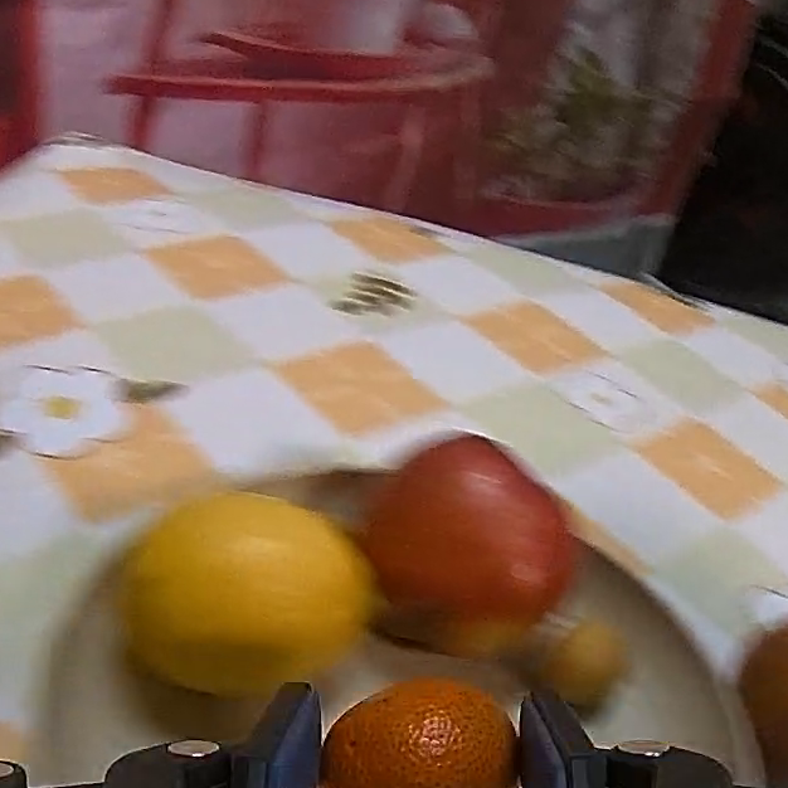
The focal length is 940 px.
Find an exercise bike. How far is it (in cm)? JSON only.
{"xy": [786, 233], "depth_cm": 138.7}
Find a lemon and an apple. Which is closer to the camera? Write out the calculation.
Lemon: at (247, 591), depth ≈ 22.8 cm
Apple: at (471, 550), depth ≈ 25.3 cm
Comparison: 22.8 < 25.3
Answer: lemon
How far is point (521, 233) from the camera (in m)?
1.212
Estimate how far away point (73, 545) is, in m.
0.289
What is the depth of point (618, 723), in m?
0.279
